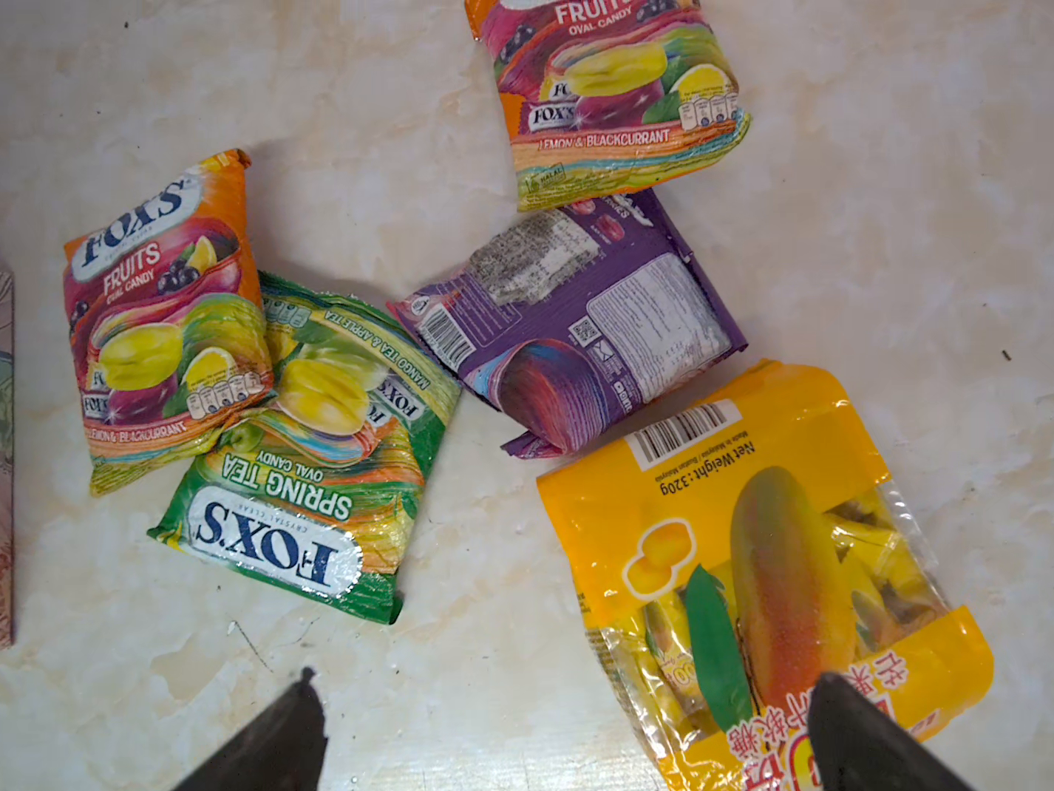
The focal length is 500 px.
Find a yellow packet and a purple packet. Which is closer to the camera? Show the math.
Yellow packet: pixel (739, 534), depth ≈ 20.5 cm
Purple packet: pixel (581, 316), depth ≈ 23.9 cm
Comparison: 20.5 < 23.9
Closer to the camera: yellow packet
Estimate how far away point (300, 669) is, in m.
0.27
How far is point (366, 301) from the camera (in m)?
0.29
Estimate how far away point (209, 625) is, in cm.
27.4
